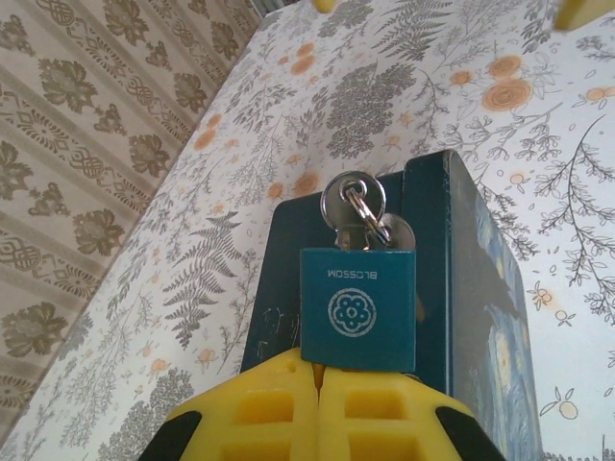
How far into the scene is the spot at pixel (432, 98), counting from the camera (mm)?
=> 381 millimeters
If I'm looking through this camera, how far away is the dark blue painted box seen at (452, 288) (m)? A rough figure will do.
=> 0.11 meters
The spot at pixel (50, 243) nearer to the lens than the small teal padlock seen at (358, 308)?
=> no
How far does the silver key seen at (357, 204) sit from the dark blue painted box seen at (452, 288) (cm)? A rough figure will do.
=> 4 centimeters
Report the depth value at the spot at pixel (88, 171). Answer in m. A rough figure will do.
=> 0.51 meters
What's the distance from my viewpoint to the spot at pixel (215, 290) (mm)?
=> 378 millimeters
